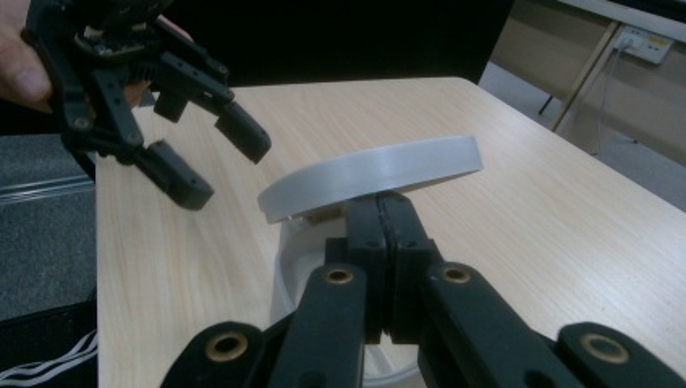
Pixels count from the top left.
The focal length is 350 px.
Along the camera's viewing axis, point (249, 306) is 238 mm out.
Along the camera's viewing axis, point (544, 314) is 271 mm out.
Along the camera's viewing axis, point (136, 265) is 248 mm out.
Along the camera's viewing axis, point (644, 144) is 1030 mm out.
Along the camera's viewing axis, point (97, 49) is 185 mm out.
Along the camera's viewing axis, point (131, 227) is 273 mm out.
